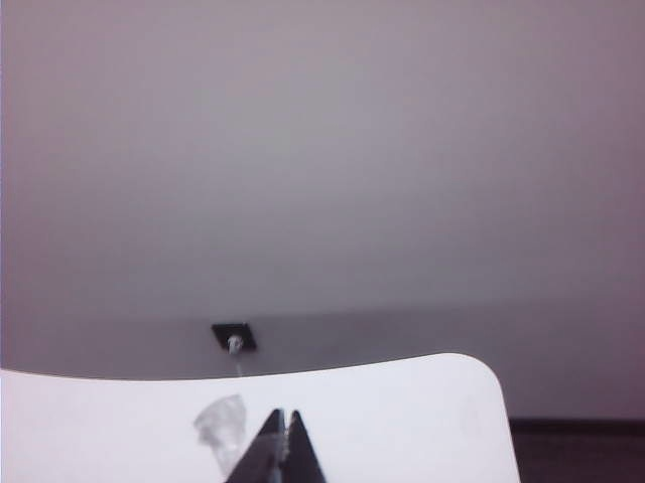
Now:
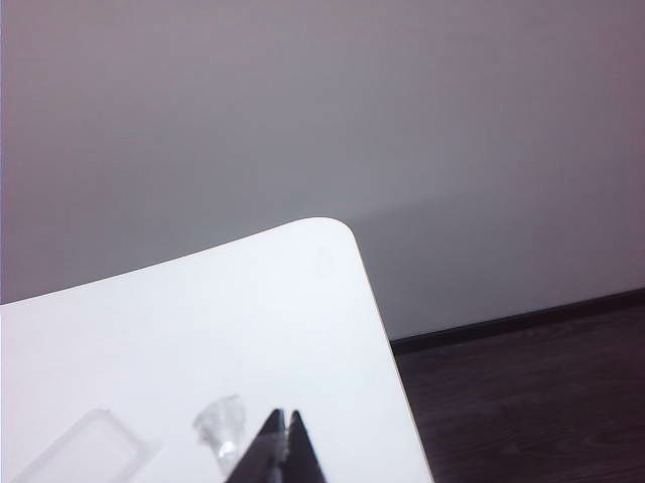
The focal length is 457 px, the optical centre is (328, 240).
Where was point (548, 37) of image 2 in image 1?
out of view
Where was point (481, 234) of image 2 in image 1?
[625, 343]
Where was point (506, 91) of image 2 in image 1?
out of view
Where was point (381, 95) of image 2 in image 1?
[541, 207]
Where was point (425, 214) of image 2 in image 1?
[567, 316]
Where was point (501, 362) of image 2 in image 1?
[622, 466]
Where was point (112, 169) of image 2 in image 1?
[275, 238]
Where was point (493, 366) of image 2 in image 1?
[612, 468]
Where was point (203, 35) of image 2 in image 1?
[376, 143]
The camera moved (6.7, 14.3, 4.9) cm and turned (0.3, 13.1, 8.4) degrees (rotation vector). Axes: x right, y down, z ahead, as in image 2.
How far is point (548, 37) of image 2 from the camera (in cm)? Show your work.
In image 1: out of view, so can't triangulate
Depth ≈ 67.6 cm
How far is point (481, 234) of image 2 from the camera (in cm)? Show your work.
In image 1: (625, 343)
Lens distortion: small
Without the rotation = (625, 343) rotated by (-0.3, -13.1, -8.4) degrees = (504, 301)
Shift in y = 301 − 234 = 67 px
Pixels from centre = 301 − 240 = 61 px
Depth = (focal length × move down − pixels from centre × move ahead) ÷ shift = (457 × 14.3 − 61 × 4.9) ÷ 67 = (6535.1 − 298.9) ÷ 67 = 6236.2 ÷ 67 = 93.1 cm
